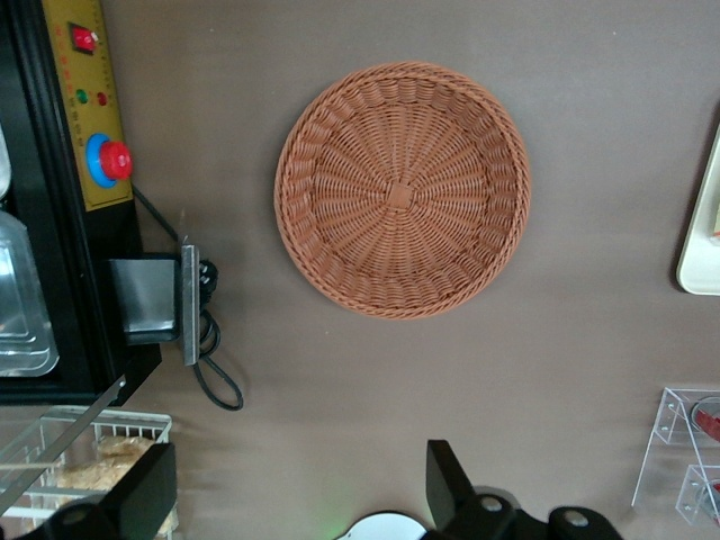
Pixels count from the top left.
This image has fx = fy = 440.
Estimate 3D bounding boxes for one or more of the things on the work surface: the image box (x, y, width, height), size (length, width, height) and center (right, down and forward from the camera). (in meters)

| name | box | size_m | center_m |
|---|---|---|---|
| brown wicker basket | [274, 63, 256, 255] | [0.281, 0.281, 0.060] | [0.051, -0.087, 0.526] |

